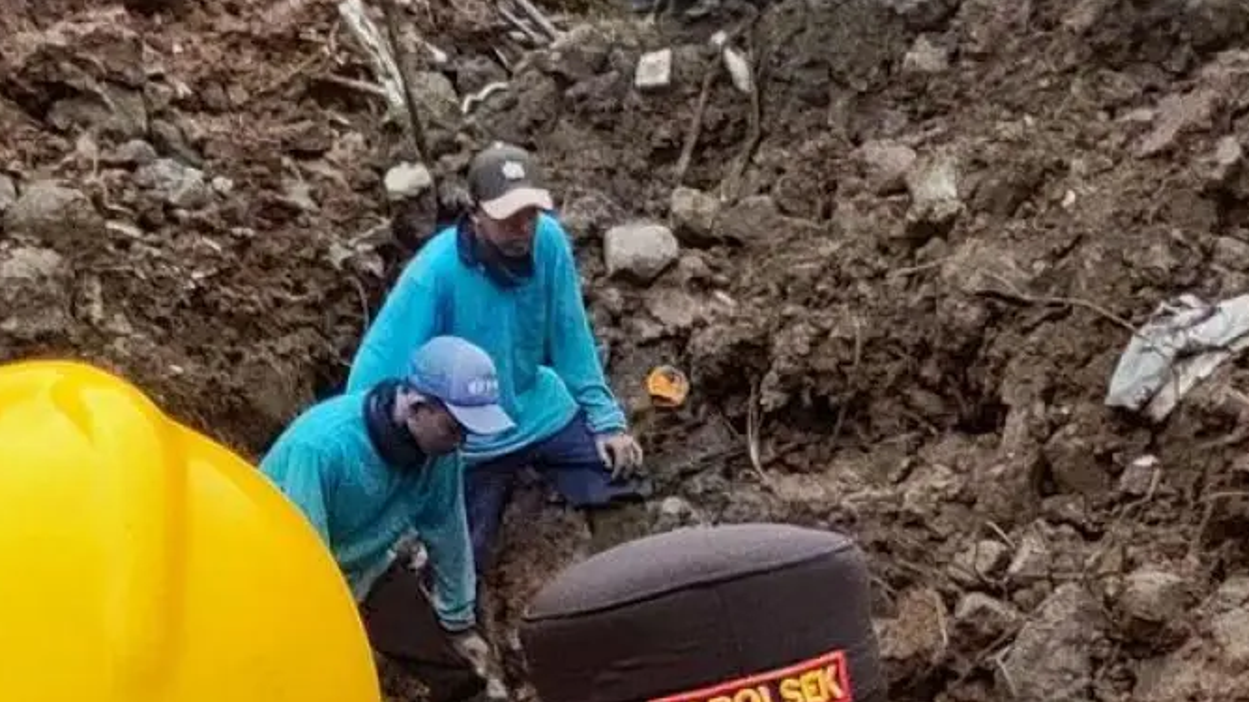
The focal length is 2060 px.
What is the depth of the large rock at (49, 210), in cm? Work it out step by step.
Endpoints: (8, 219), (103, 219)
Physical size ≈ 30.0 cm
Apparent size = 103 − 8 = 95 px
Distance = focal length × physical size ÷ apparent size = 2060 × 30.0 ÷ 95 = 650.5 cm
